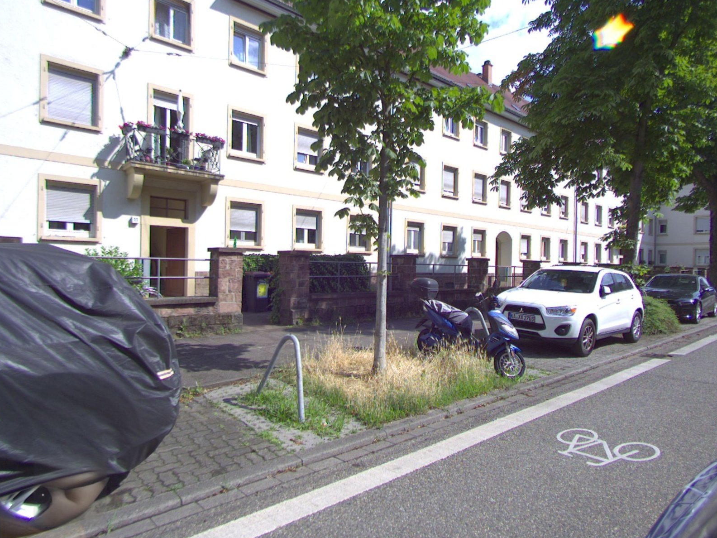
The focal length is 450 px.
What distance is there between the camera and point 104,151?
40.6 ft

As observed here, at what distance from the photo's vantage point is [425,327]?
7.49 meters

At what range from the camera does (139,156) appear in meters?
12.4

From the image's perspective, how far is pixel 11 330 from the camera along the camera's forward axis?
246 centimetres

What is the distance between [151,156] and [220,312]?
687cm

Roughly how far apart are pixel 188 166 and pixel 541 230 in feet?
77.5

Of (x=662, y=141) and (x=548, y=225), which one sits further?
(x=548, y=225)

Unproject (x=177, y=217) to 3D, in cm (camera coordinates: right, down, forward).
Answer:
(-606, -167, 1475)

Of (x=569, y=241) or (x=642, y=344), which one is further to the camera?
(x=569, y=241)

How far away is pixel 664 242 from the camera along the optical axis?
4669 cm

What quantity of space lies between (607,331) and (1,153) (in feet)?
47.4

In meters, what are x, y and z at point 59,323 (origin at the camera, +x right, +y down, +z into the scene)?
(-1.84, 0.32, 2.69)

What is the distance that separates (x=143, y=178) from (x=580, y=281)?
12.1 m

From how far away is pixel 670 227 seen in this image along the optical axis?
152 feet

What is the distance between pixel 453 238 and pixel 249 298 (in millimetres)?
14410

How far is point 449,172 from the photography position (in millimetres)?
23489

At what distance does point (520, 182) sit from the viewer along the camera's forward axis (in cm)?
1323

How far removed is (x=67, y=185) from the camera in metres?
11.9

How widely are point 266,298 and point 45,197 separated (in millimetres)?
6414

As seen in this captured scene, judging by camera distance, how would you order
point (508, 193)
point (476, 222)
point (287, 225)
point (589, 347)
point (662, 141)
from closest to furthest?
point (589, 347) < point (662, 141) < point (287, 225) < point (476, 222) < point (508, 193)

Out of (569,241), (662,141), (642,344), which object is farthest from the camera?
(569,241)

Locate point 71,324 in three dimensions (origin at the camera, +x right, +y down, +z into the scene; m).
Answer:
(-1.77, 0.33, 2.69)

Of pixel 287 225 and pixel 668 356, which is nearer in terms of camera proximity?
pixel 668 356
